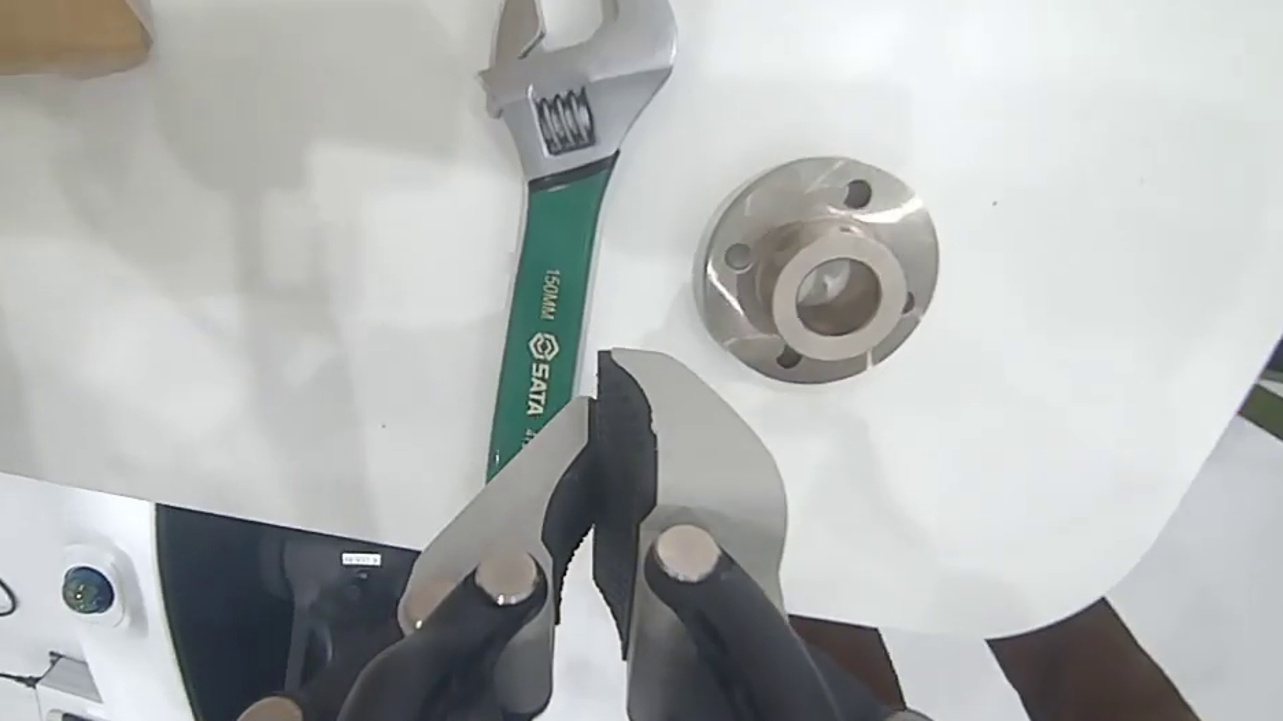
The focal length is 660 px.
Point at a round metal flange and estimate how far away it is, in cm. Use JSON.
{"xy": [823, 259], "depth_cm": 14.0}
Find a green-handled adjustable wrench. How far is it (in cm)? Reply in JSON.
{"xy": [572, 103], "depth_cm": 14.9}
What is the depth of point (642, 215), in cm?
16.2
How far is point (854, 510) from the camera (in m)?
0.195
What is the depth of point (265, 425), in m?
0.200
